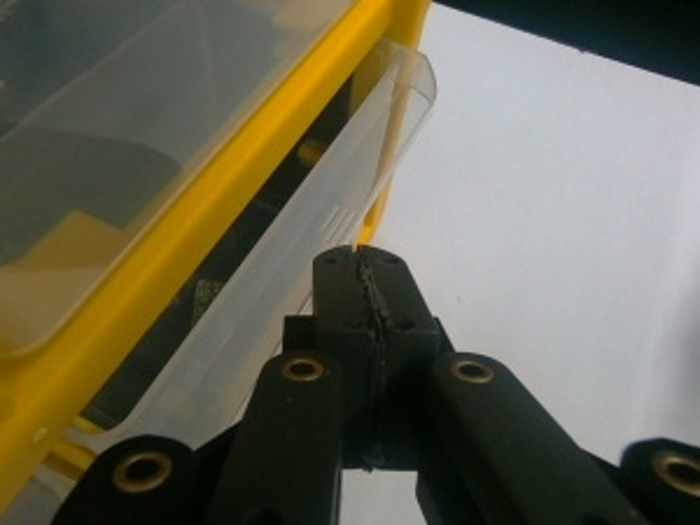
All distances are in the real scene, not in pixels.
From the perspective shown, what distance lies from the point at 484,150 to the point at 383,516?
17.7 centimetres

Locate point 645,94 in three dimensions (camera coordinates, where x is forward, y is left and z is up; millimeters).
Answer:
(295, -165, 94)

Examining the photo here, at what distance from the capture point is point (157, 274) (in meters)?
0.076

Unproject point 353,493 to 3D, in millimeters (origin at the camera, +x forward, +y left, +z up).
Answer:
(172, -1, -78)

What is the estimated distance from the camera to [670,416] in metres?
0.198

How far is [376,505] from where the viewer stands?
0.171 metres

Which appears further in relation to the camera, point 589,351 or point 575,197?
point 575,197

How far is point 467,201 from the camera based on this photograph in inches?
9.56

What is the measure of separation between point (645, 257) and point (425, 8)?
174mm

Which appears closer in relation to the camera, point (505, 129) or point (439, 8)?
point (505, 129)

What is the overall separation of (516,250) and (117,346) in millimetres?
192

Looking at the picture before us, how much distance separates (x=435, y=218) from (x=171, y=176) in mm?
166

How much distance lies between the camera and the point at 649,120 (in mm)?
283

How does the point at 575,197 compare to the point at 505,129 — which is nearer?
the point at 575,197

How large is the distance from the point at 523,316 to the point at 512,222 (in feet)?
0.155

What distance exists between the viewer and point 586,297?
222 mm

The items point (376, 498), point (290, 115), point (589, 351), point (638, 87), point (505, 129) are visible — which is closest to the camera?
point (290, 115)

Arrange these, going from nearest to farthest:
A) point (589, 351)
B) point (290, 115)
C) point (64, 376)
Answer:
point (64, 376), point (290, 115), point (589, 351)

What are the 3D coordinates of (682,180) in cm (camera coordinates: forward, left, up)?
(26.2, -16.4, 4.1)

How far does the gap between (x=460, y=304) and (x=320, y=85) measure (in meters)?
0.132

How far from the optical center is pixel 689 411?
0.200m

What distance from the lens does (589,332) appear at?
0.213 m

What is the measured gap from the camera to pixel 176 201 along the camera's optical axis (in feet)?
0.267
